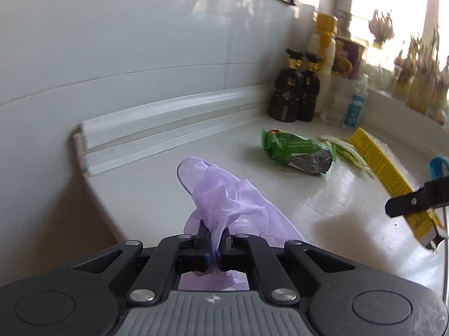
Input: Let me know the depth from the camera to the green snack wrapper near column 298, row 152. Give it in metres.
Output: 0.287
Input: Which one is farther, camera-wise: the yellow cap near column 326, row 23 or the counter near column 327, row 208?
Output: yellow cap
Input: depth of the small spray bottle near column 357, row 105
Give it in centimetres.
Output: 44.4
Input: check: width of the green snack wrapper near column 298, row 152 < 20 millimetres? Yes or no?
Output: No.
